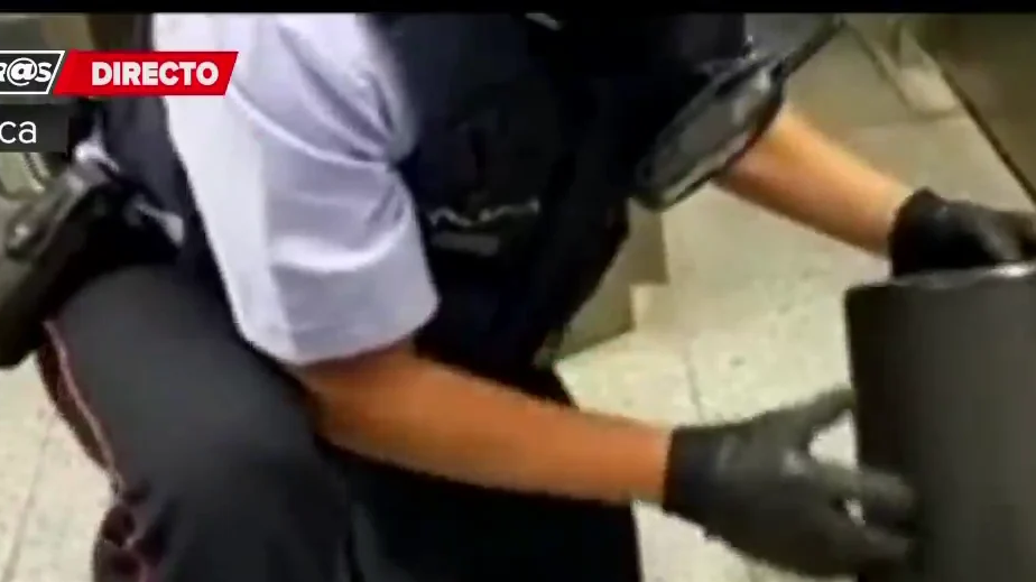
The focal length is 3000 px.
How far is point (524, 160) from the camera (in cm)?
220.8
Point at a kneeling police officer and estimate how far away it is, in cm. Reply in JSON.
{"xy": [405, 427], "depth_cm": 221.1}
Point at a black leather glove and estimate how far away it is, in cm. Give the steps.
Location: (788, 492)
Edge pixels: (669, 453), (904, 530)
Size in the image = √((904 − 669)² + (530 − 453)²) = 247 px
Real size ≈ 18.2 cm
Distance from the camera = focal length × real size / size in the image = 3000 × 18.2 / 247 = 221.1 cm
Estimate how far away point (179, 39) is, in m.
1.978
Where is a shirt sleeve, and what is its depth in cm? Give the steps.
Location: (302, 186)
Edge pixels: (253, 18), (353, 354)
Size in the image = √((353 − 253)² + (354 − 18)²) = 351 px
Real size ≈ 24.1 cm
Distance from the camera = focal length × real size / size in the image = 3000 × 24.1 / 351 = 206.0 cm
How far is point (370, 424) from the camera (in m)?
2.216
